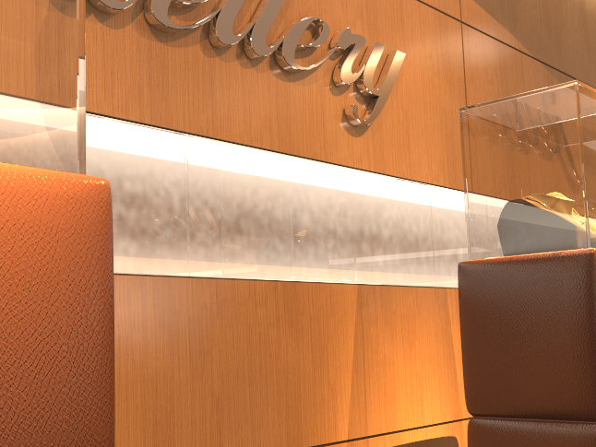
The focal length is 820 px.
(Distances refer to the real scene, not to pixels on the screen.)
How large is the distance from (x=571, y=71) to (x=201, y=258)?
2.86 m

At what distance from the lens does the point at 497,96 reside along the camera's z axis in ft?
12.2

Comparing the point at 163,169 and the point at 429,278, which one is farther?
the point at 429,278

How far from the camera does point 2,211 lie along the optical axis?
0.97 meters

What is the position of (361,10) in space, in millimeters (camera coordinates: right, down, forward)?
(229, -774, 2993)

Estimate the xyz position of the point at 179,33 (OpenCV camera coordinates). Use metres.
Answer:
(-0.33, -0.53, 2.31)

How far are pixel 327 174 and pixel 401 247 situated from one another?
469 mm

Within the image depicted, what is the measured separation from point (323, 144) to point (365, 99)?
0.32 meters

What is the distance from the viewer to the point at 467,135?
8.72ft

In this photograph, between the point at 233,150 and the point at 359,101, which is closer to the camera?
the point at 233,150

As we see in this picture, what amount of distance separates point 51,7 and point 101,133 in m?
0.99

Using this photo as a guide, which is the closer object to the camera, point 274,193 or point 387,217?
point 274,193

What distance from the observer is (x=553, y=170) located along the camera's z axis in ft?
8.04

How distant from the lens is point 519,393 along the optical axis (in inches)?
95.4

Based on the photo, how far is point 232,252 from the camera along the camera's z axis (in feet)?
7.78

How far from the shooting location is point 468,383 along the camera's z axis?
2.55 m

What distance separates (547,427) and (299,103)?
1254mm

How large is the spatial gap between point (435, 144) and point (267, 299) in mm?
1169

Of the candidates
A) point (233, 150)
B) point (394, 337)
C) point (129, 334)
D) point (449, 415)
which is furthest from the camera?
point (449, 415)

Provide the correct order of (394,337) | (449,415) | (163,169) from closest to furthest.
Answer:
(163,169)
(394,337)
(449,415)

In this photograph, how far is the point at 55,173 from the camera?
104cm

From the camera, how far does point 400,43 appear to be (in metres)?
3.16

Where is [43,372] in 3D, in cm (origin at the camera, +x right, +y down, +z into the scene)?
(-31, 18, 98)
